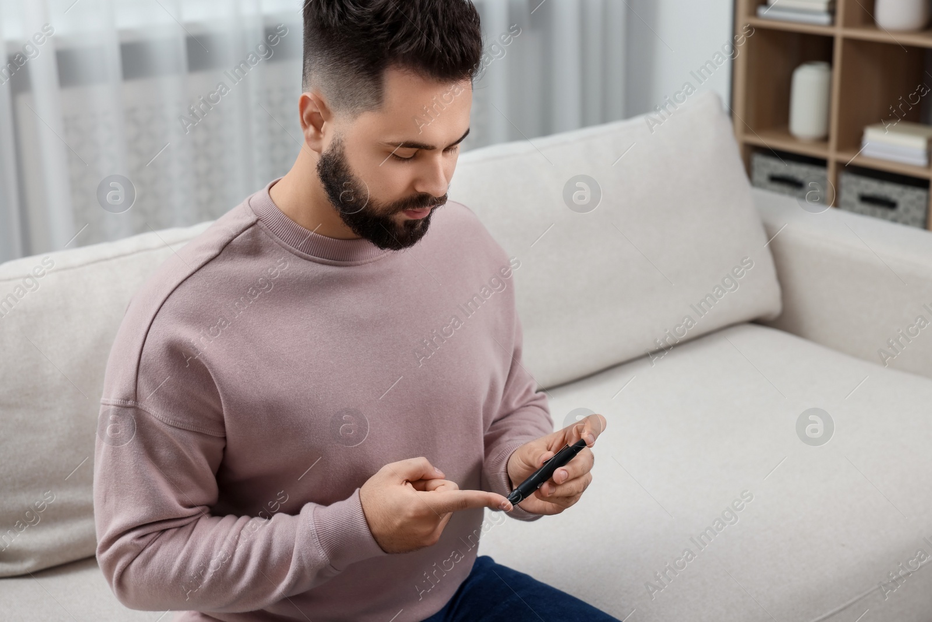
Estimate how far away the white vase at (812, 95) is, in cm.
285.2
